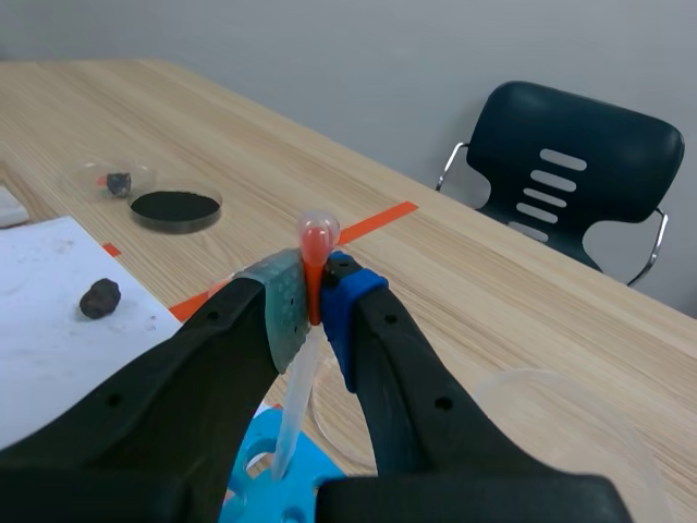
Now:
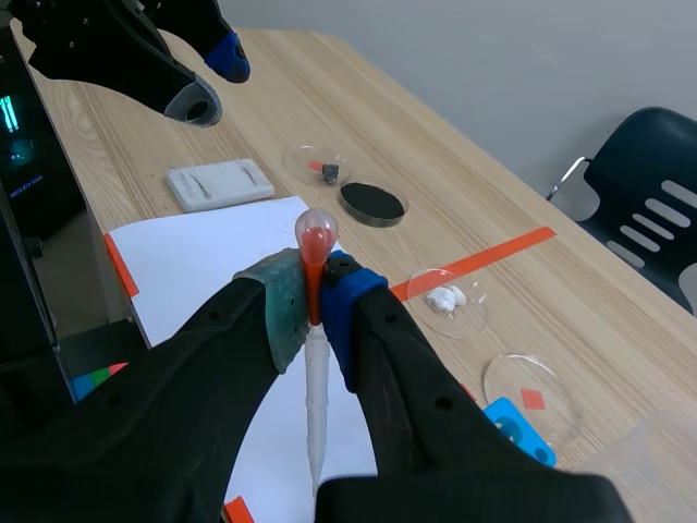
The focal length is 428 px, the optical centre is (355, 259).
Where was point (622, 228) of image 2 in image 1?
[518, 206]
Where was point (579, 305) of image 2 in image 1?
[448, 275]
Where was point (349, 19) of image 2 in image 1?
[194, 51]
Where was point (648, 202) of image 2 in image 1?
[533, 174]
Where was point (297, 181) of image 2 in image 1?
[75, 200]
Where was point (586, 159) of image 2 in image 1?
[464, 144]
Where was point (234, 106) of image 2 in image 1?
[6, 134]
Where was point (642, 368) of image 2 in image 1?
[529, 330]
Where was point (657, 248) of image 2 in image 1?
[555, 219]
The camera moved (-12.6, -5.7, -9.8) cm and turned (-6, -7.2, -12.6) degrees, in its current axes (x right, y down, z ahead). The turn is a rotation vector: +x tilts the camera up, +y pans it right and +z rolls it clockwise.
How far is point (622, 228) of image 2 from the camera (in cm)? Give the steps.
In image 1: (518, 206)
Lens distortion: small
With the camera's turn undone = (518, 206) rotated by (6, 7.2, 12.6) degrees = (599, 202)
Disparity in y = 202 - 228 = -26 px
Pixels from centre = 202 - 259 = -57 px
Depth = (focal length × move down - pixels from centre × move ahead) / disparity = (428 × (-5.7) - (-57) × (-9.8)) / (-26) = (-2439.6 - 558.6) / (-26) = -2998.2 / (-26) = 115.3 cm
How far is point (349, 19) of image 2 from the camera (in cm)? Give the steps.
In image 1: (194, 51)
Lens distortion: small
With the camera's turn undone = (194, 51) rotated by (6, 7.2, 12.6) degrees = (299, -25)
Disparity in x = 299 - 349 = -50 px
Pixels from centre = 299 - 355 = -56 px
Depth = (focal length × move right - pixels from centre × move ahead) / disparity = (428 × (-12.6) - (-56) × (-9.8)) / (-50) = (-5392.8 - 548.8) / (-50) = -5941.6 / (-50) = 118.8 cm
